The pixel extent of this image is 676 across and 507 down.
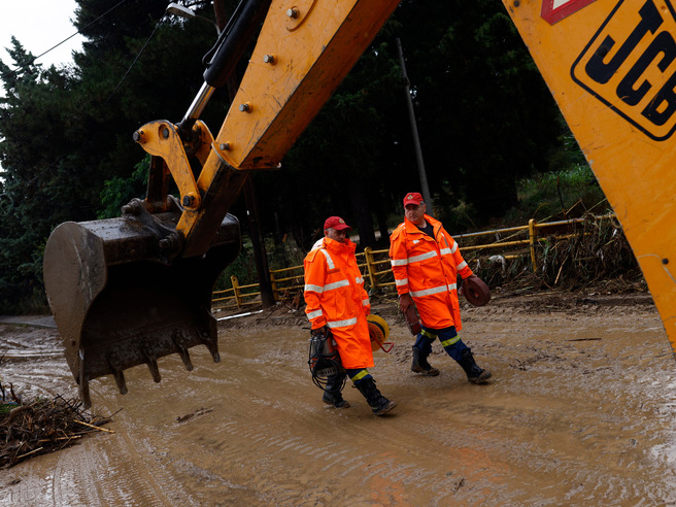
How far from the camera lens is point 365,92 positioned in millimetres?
15586

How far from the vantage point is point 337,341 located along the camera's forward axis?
525cm

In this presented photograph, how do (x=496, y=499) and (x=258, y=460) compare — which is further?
(x=258, y=460)

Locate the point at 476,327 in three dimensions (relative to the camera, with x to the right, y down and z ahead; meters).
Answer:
(1.98, 1.06, 8.34)

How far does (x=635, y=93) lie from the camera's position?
1616mm

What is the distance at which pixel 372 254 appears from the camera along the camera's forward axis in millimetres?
13278

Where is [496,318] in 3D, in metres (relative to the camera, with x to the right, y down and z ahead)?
(2.36, 0.98, 8.69)

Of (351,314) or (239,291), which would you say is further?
(239,291)

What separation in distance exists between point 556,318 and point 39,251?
22.9m

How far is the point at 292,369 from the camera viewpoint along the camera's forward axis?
7.68 meters

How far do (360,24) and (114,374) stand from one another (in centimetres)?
302

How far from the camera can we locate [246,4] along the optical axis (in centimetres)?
310

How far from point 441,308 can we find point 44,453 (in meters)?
4.12

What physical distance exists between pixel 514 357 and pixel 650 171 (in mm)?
5083

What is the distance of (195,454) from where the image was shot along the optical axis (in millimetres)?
4901

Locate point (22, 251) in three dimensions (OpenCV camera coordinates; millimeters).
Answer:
(-14547, -68, 26262)

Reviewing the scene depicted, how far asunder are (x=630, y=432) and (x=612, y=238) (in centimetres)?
623

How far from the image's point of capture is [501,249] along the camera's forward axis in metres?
11.6

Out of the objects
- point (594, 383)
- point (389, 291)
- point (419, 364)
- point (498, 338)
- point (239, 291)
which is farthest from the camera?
point (239, 291)

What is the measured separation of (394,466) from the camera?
402 centimetres

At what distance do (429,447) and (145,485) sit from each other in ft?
7.17

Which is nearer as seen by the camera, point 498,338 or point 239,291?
point 498,338

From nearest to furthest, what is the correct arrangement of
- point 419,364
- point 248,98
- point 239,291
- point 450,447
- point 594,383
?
point 248,98
point 450,447
point 594,383
point 419,364
point 239,291
